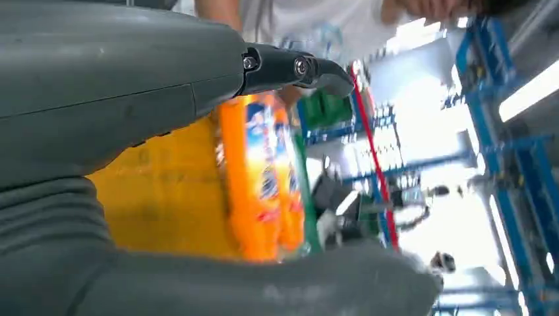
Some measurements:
[request] Need the closer of the point at [122, 237] and the point at [213, 143] to the camera.
[reply] The point at [122, 237]
[request] The point at [213, 143] from the point at [269, 147], distance?
[reply] 8.5 cm
[request] Camera-to-point at [252, 182] range?
[reply] 39.9 cm
[request] Distance from the point at [122, 237] to the point at [203, 203]?
[reply] 11.7 cm
[request] Camera-to-point at [223, 218] range?
[reply] 40.1 cm
[request] Estimate the extra distance from the camera to the point at [269, 147] compared with the point at [203, 203].
[reply] 7.0 cm
[request] What distance separates the point at [222, 230] from the camera?
[reply] 39.4 cm
